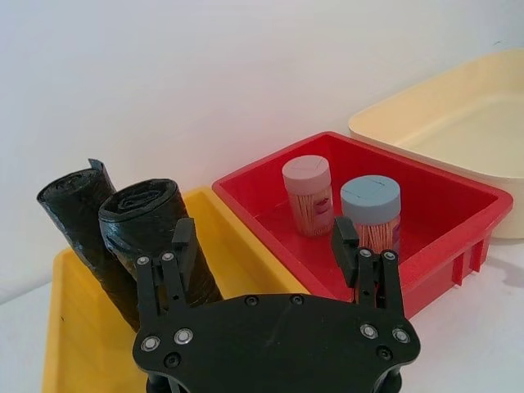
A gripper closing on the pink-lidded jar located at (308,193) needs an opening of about forty-five millimetres.
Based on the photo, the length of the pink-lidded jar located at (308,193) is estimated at eighty-seven millimetres.
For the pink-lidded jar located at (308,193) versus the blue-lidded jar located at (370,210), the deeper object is the pink-lidded jar.
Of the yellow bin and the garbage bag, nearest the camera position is the garbage bag.
